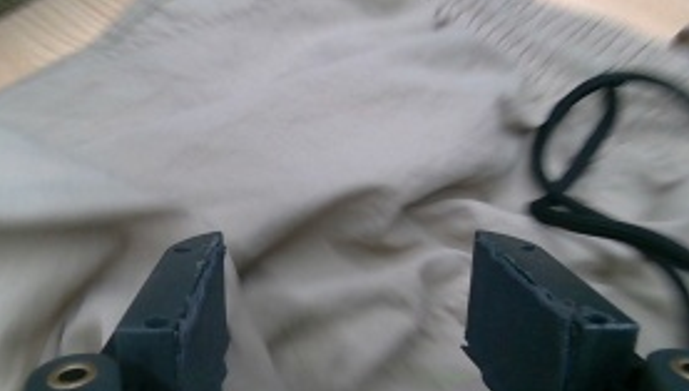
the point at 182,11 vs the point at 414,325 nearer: the point at 414,325
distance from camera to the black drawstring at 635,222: 22 cm
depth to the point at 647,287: 21 cm
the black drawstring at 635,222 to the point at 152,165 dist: 19 cm
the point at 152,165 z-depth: 21 cm
